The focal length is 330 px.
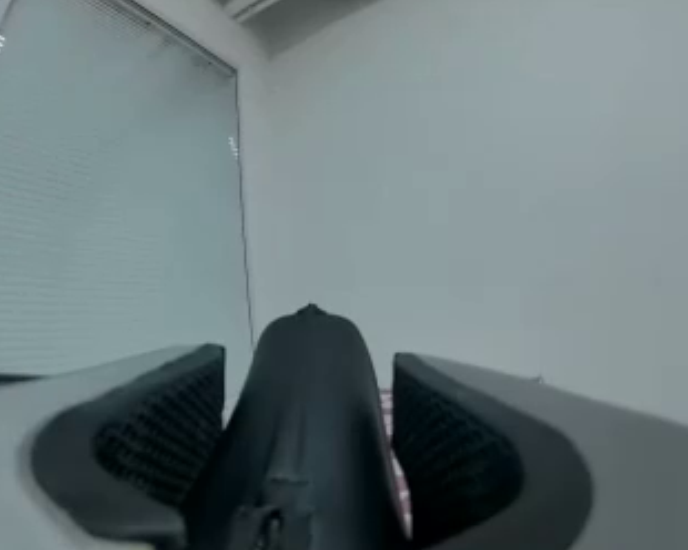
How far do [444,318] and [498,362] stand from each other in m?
0.250

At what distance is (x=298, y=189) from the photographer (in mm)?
1553

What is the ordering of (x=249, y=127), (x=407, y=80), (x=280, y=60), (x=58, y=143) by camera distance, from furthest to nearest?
(x=280, y=60) > (x=249, y=127) > (x=407, y=80) > (x=58, y=143)

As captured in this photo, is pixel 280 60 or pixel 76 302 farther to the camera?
pixel 280 60

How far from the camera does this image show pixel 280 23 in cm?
161.0

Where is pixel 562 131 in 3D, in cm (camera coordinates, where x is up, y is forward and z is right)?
(48.3, 106.0, 82.6)

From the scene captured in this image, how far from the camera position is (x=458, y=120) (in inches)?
48.20

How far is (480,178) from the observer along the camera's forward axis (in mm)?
1204

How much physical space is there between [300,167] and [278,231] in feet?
1.092

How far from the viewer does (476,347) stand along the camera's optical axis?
1.235 m

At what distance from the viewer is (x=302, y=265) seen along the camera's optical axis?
154.5 centimetres

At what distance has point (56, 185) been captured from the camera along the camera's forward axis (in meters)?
0.706

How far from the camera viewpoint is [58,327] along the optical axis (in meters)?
0.718

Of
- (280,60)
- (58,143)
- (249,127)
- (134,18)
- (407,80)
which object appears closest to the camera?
(58,143)

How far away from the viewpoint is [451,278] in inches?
49.88

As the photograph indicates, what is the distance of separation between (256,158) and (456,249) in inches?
38.35

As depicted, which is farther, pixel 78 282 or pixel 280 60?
pixel 280 60

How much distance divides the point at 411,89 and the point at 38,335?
62.26 inches

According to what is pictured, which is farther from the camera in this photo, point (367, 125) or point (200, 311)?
point (367, 125)

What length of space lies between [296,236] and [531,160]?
104.9 centimetres

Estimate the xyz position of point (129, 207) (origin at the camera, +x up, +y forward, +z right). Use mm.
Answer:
(185, 914, -670)

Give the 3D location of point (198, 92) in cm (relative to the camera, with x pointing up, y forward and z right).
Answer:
(74.9, 117.6, -61.3)

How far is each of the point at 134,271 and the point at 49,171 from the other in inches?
15.16
